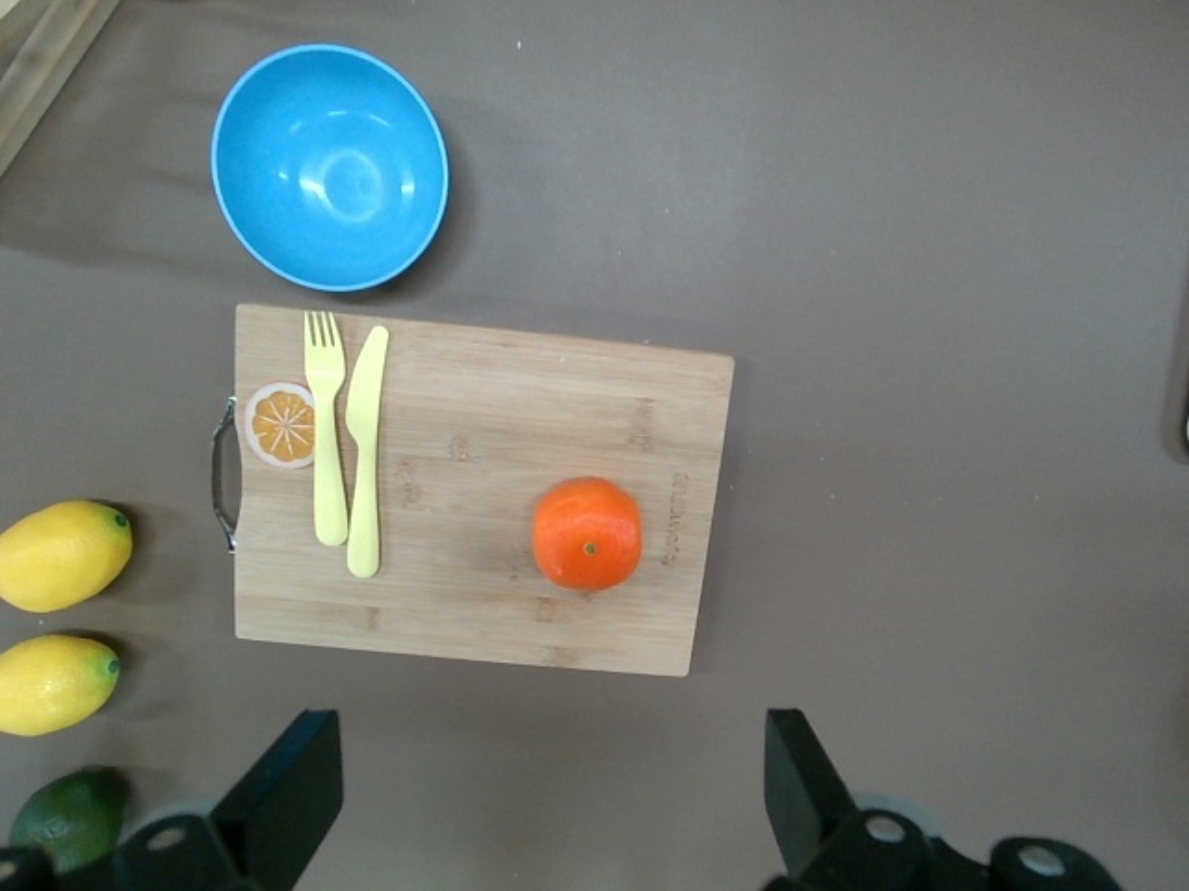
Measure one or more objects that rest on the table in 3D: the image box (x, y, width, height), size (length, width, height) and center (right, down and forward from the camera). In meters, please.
- blue bowl: [212, 45, 238, 246]; [0.133, 0.129, 0.051]; [-0.155, -0.164, 0.442] m

